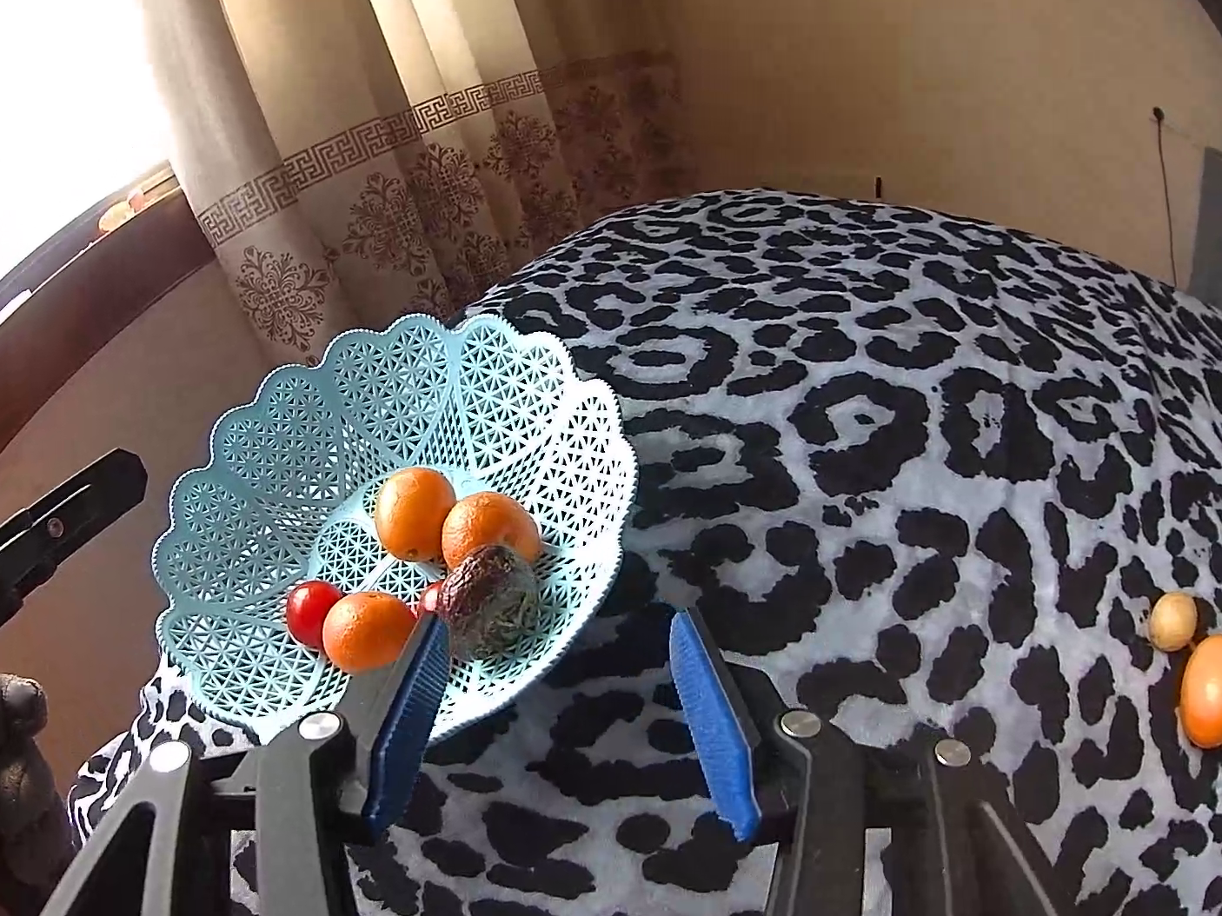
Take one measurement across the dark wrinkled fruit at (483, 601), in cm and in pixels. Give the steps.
Actual span: about 3.2 cm
Edges: (452, 570), (518, 636)
Apparent span = sqrt((518 - 452)^2 + (636 - 570)^2) = 93 px
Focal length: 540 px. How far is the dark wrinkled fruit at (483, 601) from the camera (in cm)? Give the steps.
Depth = focal length * actual span / apparent span = 540 * 3.2 / 93 = 18.6 cm
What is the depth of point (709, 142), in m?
1.347
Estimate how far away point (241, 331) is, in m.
0.591
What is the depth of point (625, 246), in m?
0.399
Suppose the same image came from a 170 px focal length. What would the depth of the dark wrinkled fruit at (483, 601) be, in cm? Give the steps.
Depth = focal length * actual span / apparent span = 170 * 3.2 / 93 = 5.8 cm
